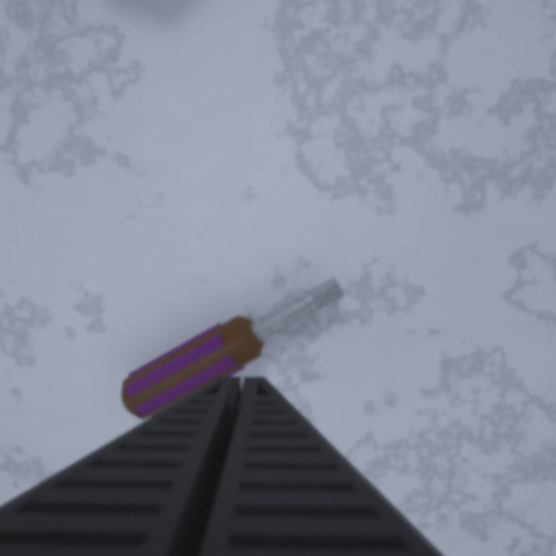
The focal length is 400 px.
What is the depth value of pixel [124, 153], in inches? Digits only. 5.6
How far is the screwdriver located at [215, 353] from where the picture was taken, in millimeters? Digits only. 135
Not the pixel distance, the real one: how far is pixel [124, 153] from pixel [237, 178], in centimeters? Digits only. 4.1
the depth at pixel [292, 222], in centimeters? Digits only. 14.4
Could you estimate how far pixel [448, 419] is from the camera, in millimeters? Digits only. 155
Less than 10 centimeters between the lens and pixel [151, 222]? Nope.
